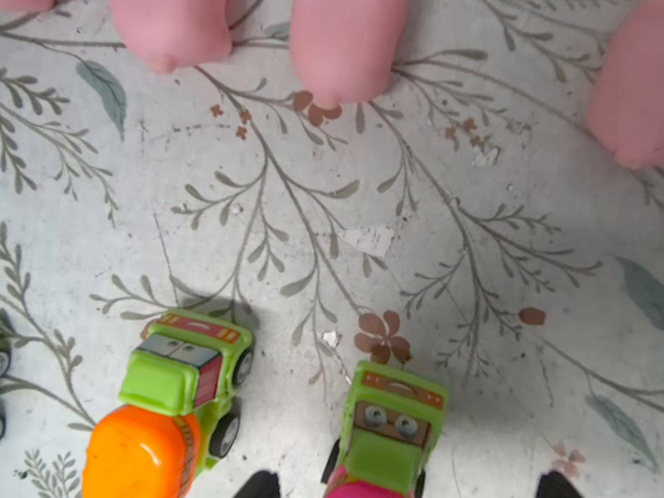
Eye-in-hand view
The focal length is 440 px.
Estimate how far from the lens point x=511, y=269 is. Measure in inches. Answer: 5.1 in
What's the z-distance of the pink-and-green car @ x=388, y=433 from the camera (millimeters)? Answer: 116 mm
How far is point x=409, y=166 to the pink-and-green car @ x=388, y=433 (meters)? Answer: 0.073 m
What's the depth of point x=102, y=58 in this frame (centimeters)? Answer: 15.9 cm
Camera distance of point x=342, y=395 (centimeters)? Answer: 14.7 cm
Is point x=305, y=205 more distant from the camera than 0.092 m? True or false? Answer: True
